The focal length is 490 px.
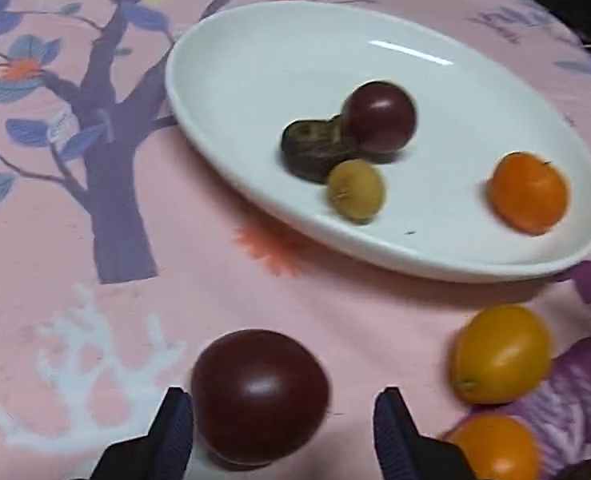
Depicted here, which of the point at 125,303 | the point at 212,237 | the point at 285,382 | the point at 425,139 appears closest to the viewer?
the point at 285,382

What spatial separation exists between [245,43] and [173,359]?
0.210 meters

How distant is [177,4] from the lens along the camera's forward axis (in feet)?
1.132

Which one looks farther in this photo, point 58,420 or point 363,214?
point 363,214

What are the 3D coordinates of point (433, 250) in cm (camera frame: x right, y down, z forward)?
(6.2, 0.4, 21.6)

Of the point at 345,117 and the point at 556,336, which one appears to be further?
the point at 345,117

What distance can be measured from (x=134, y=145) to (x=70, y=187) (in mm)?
38

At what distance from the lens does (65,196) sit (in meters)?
0.202

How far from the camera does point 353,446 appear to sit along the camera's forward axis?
155 mm

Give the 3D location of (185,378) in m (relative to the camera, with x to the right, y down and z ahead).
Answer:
(-0.037, 0.046, 0.159)

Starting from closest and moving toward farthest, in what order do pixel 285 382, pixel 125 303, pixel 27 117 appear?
pixel 285 382, pixel 125 303, pixel 27 117

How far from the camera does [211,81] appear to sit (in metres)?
0.258

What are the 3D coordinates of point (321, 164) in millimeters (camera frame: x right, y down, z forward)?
(12, -35, 222)

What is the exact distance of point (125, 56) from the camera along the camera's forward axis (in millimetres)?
285

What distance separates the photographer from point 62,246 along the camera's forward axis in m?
0.184

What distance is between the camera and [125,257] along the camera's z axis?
0.186m

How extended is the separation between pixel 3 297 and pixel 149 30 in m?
0.227

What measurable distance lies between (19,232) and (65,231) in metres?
0.020

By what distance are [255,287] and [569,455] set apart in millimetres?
148

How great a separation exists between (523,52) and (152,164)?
0.428 metres

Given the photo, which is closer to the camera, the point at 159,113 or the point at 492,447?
the point at 492,447

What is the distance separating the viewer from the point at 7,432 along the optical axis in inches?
5.11

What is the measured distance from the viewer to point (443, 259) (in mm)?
170
